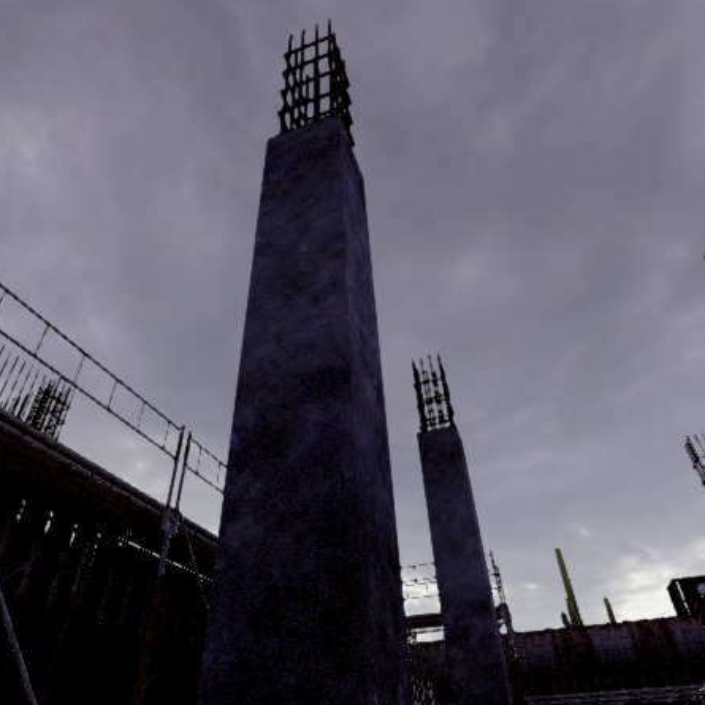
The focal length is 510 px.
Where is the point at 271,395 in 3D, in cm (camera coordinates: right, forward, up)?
(-39, 242, -20)

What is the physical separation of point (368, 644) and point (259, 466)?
0.84 metres

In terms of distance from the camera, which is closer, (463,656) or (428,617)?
(463,656)

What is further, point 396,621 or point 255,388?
point 255,388

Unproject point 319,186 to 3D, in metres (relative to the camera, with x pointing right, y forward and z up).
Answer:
(-0.23, 3.37, 1.11)

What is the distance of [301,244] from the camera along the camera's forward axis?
3.05m

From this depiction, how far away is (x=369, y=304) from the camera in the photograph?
321 centimetres

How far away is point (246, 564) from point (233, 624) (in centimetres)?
21

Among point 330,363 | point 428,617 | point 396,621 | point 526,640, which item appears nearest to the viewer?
point 396,621

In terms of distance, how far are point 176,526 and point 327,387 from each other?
244 inches

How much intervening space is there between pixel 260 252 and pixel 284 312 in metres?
0.61

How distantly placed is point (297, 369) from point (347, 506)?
764 millimetres

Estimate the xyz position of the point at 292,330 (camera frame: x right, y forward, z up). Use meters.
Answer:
(-0.32, 2.64, 0.12)

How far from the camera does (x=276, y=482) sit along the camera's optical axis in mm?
2123

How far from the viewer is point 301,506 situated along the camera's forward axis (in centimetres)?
202

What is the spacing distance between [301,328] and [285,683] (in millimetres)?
1552

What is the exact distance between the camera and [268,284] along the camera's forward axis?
2.93 m

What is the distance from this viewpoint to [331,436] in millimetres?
2166

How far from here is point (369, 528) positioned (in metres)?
2.02

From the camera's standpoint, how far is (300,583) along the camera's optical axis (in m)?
1.83

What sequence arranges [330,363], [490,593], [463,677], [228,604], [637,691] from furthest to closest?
1. [637,691]
2. [490,593]
3. [463,677]
4. [330,363]
5. [228,604]

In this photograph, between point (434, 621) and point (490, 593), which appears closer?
point (490, 593)

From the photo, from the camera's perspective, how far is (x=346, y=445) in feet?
6.93
